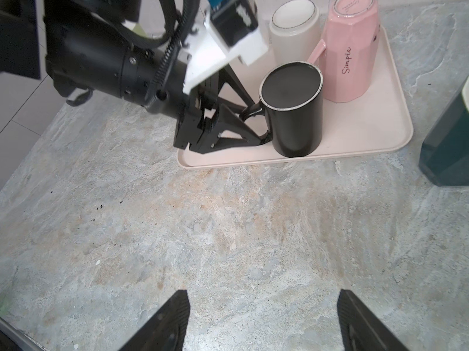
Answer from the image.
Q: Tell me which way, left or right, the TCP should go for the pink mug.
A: Should be right.
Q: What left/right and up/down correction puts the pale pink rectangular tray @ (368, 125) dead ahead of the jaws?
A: Shift 16.5 cm right and 2.9 cm up.
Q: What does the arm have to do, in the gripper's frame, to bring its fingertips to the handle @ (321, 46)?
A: You'd move 8.1 cm right, 12.9 cm up and 27.3 cm forward.
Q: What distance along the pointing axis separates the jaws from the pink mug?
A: Close to 25.7 cm.
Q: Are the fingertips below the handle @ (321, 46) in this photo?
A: Yes.
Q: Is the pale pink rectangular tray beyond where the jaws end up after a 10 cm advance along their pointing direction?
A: yes
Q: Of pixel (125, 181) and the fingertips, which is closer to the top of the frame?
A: Pixel (125, 181) is closer to the top edge than the fingertips.
